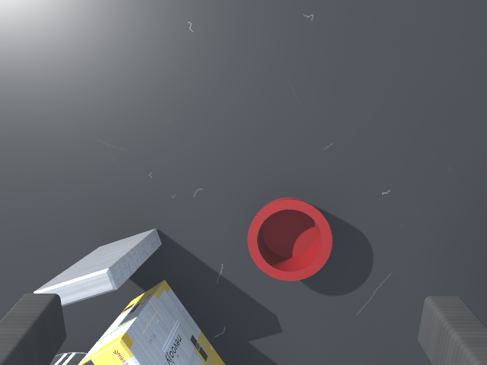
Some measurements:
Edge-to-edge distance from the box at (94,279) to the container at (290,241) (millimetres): 42
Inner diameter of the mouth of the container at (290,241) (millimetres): 26
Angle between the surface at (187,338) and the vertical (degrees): 0
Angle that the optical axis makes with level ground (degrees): 80
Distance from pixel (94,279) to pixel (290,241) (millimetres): 81
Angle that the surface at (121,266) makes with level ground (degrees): 90
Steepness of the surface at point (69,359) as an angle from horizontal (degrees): 90
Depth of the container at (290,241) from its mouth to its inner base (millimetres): 13
